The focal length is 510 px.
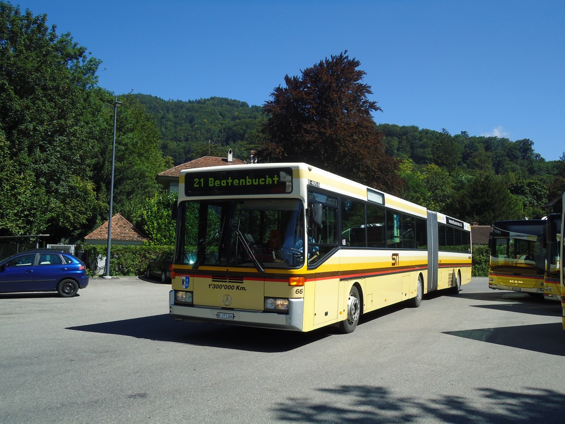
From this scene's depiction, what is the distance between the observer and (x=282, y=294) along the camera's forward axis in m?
8.30

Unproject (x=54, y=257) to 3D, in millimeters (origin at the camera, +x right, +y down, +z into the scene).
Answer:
(-7821, 1558, 17344)

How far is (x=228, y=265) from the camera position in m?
8.77

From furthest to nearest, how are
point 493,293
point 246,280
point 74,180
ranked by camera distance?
point 74,180
point 493,293
point 246,280

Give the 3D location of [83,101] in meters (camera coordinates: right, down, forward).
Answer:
(-16.63, -9.19, 42.28)

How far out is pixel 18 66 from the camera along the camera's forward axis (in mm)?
33781

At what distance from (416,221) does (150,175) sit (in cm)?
4755

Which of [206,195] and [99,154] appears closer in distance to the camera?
[206,195]

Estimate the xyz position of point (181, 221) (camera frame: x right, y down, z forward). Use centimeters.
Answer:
(-188, 18, 948)

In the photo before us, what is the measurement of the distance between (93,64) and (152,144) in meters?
23.0

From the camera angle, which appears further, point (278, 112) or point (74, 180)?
point (74, 180)

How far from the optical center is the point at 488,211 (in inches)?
2761

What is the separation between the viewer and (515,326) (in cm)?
1245

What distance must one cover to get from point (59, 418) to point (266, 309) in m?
3.98

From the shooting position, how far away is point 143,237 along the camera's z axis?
3753 centimetres

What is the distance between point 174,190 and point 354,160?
19.8m

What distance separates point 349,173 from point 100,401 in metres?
26.7

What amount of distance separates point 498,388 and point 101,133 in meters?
47.6

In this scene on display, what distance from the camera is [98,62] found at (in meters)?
44.7

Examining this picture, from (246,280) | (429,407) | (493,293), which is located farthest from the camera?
(493,293)

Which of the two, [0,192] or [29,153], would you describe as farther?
[29,153]

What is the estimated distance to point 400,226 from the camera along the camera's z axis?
569 inches

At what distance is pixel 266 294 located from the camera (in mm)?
8422
